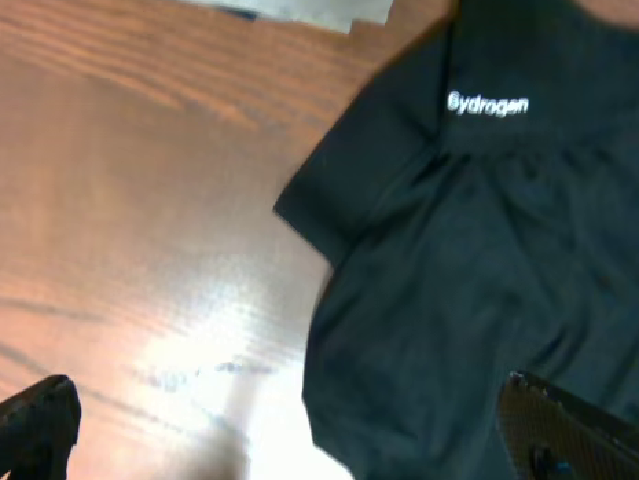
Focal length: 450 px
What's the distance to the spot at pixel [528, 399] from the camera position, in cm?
8.8 centimeters
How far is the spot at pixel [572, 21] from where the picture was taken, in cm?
31.1 centimeters
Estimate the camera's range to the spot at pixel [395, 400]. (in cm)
36.5 centimeters
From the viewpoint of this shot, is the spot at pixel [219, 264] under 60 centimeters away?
Yes
